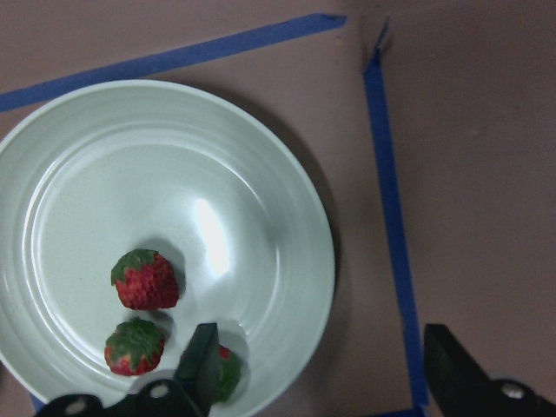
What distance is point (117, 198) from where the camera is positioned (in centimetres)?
22.9

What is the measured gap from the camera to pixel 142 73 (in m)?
0.221

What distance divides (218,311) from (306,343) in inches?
2.18

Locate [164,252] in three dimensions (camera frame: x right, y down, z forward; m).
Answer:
(-0.067, 0.025, 0.234)

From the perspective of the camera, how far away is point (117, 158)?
224 millimetres

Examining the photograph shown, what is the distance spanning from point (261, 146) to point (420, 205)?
0.095 m

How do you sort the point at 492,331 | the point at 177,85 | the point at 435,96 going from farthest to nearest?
the point at 492,331 → the point at 435,96 → the point at 177,85

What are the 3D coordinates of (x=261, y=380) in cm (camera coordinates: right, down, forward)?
(-1.1, 9.8, 23.3)

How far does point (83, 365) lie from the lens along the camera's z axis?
0.241 m

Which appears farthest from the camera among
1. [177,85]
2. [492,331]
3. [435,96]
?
[492,331]

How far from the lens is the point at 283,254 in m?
0.226

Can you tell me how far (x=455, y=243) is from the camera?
229mm

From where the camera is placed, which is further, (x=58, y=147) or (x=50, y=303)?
(x=50, y=303)

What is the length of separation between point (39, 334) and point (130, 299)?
0.247 feet

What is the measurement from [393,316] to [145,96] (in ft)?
0.602

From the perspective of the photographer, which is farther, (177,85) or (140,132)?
(140,132)

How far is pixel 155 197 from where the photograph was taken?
228mm

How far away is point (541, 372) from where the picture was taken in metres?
0.240

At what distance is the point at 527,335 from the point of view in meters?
0.236

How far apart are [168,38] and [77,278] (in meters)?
0.147

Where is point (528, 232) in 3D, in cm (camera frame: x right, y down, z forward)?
(13.9, 1.3, 22.6)

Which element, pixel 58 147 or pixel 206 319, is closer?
pixel 58 147

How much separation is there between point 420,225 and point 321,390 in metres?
0.116
